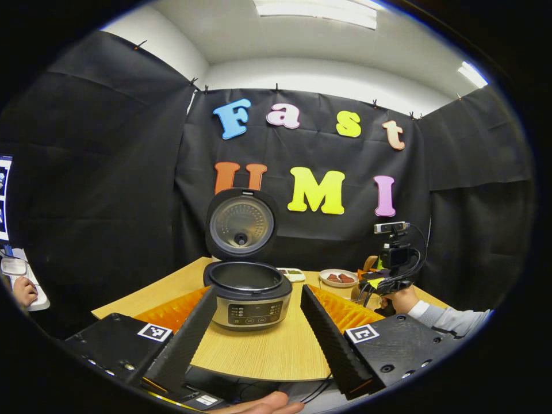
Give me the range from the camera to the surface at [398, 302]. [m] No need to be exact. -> It's roughly 0.29 meters from the lens.
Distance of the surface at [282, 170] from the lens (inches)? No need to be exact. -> Around 42 inches.
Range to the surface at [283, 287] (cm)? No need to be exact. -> 41 centimeters.
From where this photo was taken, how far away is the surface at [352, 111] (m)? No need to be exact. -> Maybe 1.07 meters.
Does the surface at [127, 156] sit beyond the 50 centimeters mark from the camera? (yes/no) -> Yes
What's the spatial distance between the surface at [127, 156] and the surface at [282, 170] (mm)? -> Straight line: 876 millimeters.
